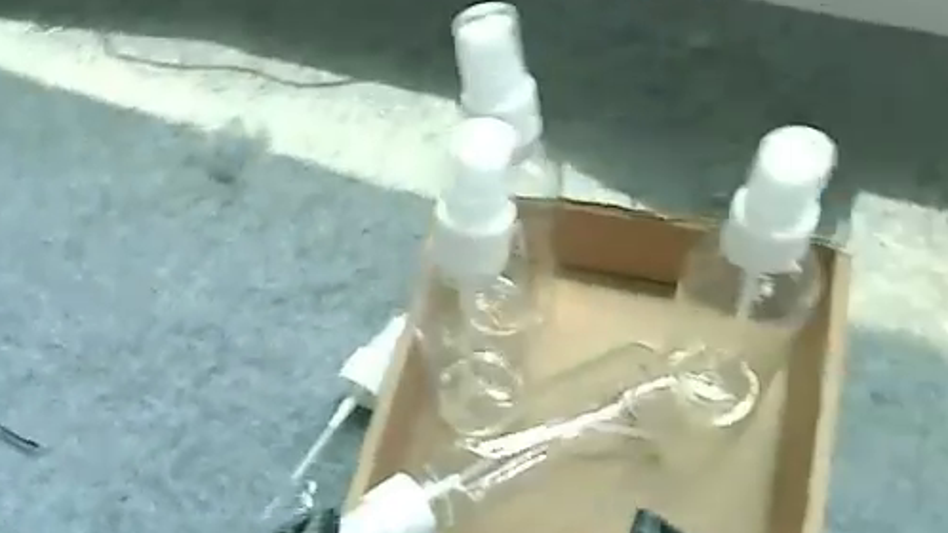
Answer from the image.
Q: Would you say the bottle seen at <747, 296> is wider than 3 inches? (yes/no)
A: No.
